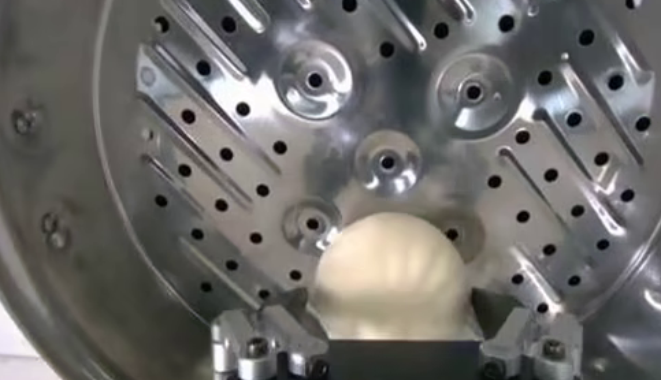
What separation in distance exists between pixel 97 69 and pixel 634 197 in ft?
0.852

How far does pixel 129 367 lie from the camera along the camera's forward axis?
20.2 cm

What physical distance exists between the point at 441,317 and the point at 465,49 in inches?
5.10

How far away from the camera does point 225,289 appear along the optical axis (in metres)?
0.260

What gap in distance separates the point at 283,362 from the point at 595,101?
0.175 m

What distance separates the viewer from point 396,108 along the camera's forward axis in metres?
0.208

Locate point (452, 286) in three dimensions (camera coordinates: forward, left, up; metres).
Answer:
(0.225, -0.063, -0.049)

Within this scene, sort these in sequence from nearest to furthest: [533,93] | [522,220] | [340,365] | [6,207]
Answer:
[340,365] < [6,207] < [533,93] < [522,220]

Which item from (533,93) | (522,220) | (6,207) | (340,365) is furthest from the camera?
(522,220)

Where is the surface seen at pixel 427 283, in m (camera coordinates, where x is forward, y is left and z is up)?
(0.223, -0.049, -0.047)

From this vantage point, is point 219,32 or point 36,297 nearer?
point 36,297

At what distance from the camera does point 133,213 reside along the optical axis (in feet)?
0.776

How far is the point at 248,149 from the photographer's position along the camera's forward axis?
0.739 feet

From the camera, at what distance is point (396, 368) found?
0.488 feet

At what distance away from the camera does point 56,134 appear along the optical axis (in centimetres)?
19.9

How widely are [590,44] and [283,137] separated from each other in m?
0.146

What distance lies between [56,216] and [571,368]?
21.0 centimetres

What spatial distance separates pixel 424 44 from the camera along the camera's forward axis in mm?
196

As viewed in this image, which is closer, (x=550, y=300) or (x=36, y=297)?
(x=36, y=297)

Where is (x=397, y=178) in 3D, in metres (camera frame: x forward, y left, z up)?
(0.221, -0.034, 0.006)

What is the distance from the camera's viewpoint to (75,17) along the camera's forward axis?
18.8 cm

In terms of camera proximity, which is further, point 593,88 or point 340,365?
point 593,88

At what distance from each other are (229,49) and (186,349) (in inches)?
6.41
